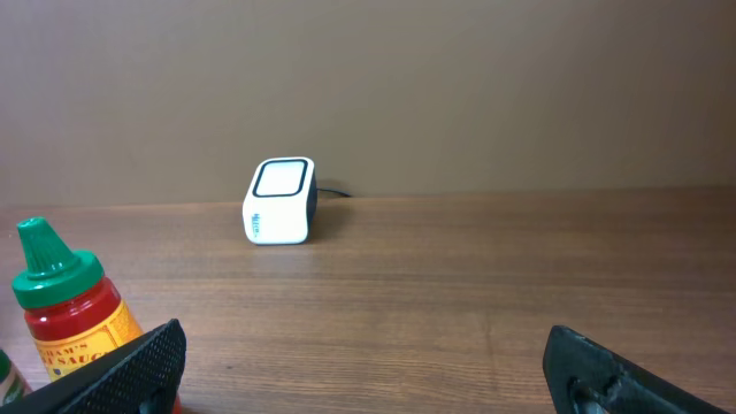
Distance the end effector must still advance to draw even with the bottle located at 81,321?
About 8.6 centimetres
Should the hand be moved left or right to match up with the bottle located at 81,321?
Left
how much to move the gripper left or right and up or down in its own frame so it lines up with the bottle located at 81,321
Left by 15.7 centimetres, then down by 7.1 centimetres
